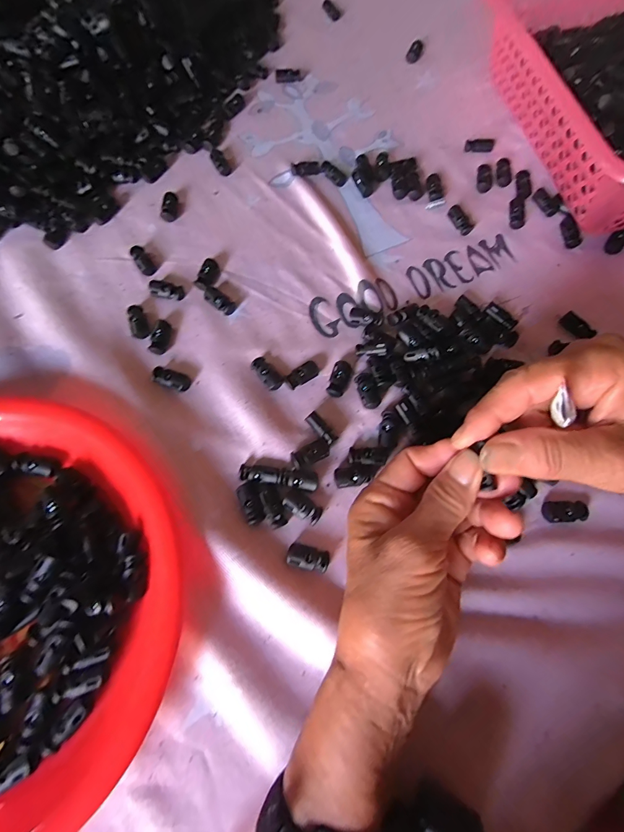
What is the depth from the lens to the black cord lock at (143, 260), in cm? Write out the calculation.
Opposite edges: (132, 246), (153, 274)
Real span across the line of sight ≈ 3.1 cm
Apparent span = √((153 - 132)² + (274 - 246)²) = 35 px
Focal length ≈ 370 px
Depth = focal length × real span / apparent span = 370 × 3.1 / 35 = 32.8 cm
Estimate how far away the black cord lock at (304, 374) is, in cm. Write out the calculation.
Opposite edges: (287, 384), (317, 364)
Real span across the line of sight ≈ 2.8 cm
Apparent span = √((317 - 287)² + (384 - 364)²) = 36 px
Depth = focal length × real span / apparent span = 370 × 2.8 / 36 = 28.8 cm
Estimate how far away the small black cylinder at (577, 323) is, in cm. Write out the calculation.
Opposite edges: (562, 315), (591, 338)
Real span across the line of sight ≈ 3.0 cm
Apparent span = √((591 - 562)² + (338 - 315)²) = 37 px
Depth = focal length × real span / apparent span = 370 × 3.0 / 37 = 30.0 cm
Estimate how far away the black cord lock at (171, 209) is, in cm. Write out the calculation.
Opposite edges: (172, 191), (168, 222)
Real span across the line of sight ≈ 2.9 cm
Apparent span = √((172 - 168)² + (222 - 191)²) = 31 px
Depth = focal length × real span / apparent span = 370 × 2.9 / 31 = 34.6 cm
